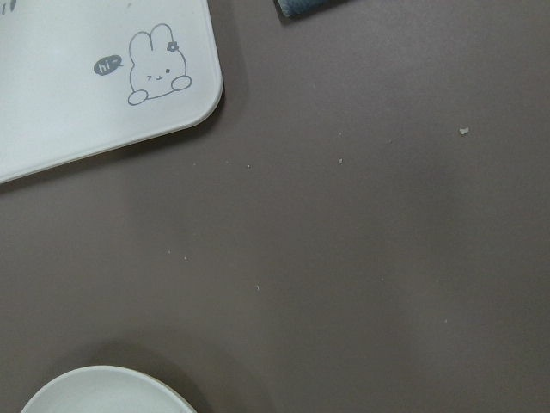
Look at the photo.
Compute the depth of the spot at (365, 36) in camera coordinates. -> 29.7 centimeters
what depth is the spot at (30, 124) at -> 36.5 centimeters
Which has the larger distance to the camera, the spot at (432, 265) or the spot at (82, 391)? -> The spot at (82, 391)
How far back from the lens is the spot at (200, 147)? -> 32.3 centimeters
